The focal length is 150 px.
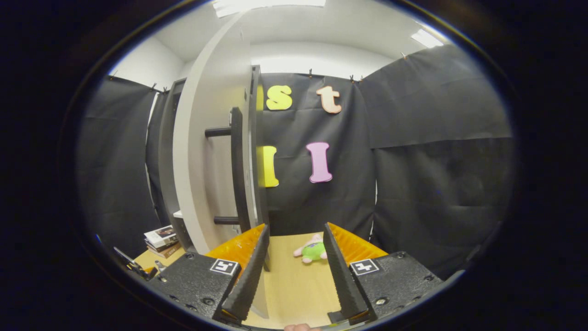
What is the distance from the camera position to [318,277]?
48.6cm

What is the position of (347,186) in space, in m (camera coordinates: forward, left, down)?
(1.029, -0.385, 0.152)

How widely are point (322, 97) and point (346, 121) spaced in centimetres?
28.8

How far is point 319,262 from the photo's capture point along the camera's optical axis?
59.5 centimetres

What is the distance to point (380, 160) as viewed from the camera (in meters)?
0.940

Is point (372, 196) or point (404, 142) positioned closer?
point (404, 142)

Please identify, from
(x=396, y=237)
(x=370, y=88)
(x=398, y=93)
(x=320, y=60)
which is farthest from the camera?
(x=320, y=60)

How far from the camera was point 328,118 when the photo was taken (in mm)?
1018

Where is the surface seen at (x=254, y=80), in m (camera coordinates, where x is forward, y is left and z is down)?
(0.434, 0.148, -0.361)

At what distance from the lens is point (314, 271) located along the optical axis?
1.743 ft

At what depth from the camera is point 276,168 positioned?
3.356ft

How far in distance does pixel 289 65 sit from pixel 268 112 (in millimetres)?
595

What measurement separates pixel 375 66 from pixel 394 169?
124.6 centimetres

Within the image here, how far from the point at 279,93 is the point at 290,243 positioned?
1.199m

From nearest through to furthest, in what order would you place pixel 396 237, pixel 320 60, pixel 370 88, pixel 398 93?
pixel 398 93 < pixel 396 237 < pixel 370 88 < pixel 320 60

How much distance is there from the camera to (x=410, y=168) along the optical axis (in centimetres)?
70.8

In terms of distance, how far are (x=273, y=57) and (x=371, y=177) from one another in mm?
1476

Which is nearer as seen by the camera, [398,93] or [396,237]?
[398,93]

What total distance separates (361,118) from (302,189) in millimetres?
762

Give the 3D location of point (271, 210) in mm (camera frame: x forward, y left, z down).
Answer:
(1022, 173, 343)

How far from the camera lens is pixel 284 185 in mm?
1024

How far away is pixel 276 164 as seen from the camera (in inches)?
40.29

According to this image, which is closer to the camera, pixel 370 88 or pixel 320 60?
pixel 370 88
